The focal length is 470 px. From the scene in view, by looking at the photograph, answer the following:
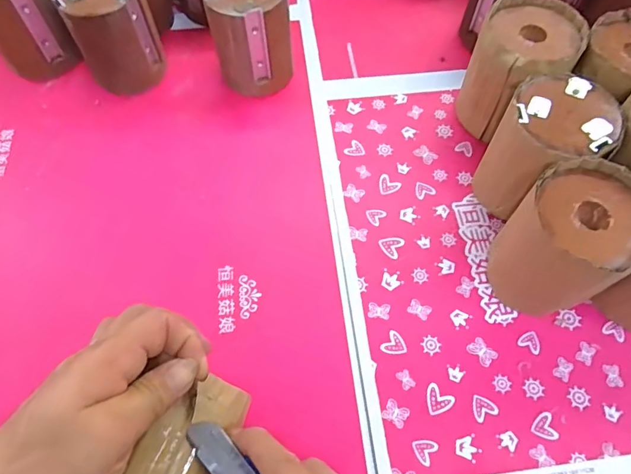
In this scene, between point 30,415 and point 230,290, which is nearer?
point 30,415

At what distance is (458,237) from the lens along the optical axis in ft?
1.39

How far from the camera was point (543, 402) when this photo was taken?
35.8cm

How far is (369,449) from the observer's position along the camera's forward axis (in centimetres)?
34.4

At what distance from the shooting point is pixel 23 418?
0.22 metres

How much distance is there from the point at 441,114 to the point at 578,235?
0.734 feet

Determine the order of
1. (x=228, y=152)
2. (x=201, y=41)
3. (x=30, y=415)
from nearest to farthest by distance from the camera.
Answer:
1. (x=30, y=415)
2. (x=228, y=152)
3. (x=201, y=41)

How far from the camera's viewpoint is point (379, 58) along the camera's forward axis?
0.53 m

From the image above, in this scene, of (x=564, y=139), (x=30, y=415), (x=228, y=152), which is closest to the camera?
(x=30, y=415)

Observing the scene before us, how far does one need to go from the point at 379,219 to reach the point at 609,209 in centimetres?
18.3

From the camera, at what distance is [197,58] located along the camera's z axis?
0.52 metres

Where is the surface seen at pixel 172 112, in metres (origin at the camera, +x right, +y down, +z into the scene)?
(-0.151, -0.132, 0.494)

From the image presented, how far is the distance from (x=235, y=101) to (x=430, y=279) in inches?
10.97

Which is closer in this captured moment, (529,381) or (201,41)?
(529,381)

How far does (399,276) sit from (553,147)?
0.16 meters

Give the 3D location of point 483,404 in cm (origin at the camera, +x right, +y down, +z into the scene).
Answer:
(13.0, 12.8, 35.9)

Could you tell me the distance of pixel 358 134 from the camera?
0.48 metres

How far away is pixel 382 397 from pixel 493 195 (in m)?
0.20

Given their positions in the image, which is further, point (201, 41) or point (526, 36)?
point (201, 41)

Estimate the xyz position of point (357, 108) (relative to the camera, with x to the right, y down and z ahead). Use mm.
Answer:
(44, -136, 493)

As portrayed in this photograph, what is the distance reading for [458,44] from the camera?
531 mm

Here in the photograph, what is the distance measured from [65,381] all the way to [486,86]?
0.40m

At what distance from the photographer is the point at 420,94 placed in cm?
50.2
